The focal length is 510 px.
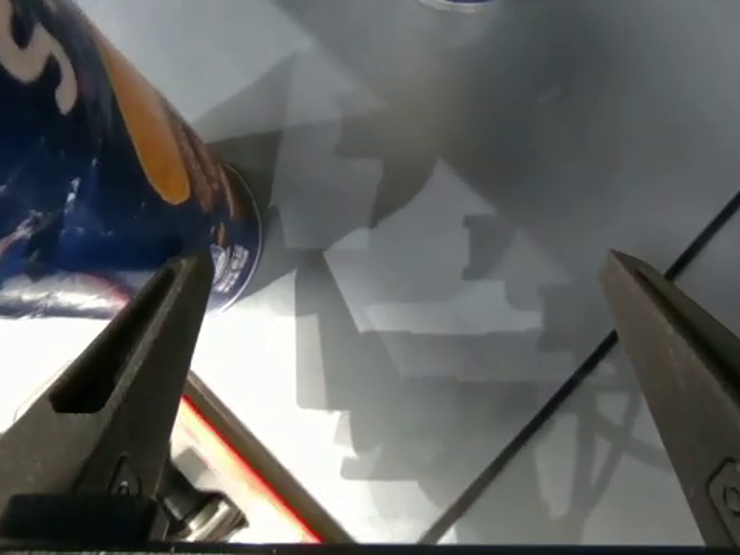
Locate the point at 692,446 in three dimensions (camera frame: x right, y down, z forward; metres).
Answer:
(0.056, 0.029, 0.086)

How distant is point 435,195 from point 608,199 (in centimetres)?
7.0

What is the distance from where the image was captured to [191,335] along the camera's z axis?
0.109 m

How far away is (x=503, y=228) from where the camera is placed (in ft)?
0.654

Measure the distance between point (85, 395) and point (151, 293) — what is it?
0.025 m

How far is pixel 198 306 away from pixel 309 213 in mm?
93

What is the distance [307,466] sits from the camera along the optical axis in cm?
18.6

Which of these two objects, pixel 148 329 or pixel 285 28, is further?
pixel 285 28

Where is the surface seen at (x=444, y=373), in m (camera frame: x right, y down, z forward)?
(0.028, 0.036, 0.190)

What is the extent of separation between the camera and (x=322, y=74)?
21.0 cm

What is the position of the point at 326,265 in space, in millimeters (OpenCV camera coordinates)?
(-17, -4, 197)

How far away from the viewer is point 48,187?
0.254ft

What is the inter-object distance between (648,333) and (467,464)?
0.343 ft

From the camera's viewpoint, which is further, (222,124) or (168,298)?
(222,124)

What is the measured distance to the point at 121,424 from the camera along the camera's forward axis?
76mm

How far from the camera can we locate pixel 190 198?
0.126m

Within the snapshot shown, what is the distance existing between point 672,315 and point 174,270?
0.330 ft

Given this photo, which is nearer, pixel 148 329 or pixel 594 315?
pixel 148 329

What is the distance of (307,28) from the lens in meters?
0.214

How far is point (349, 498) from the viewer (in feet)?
0.605

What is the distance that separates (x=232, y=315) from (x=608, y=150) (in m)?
0.165
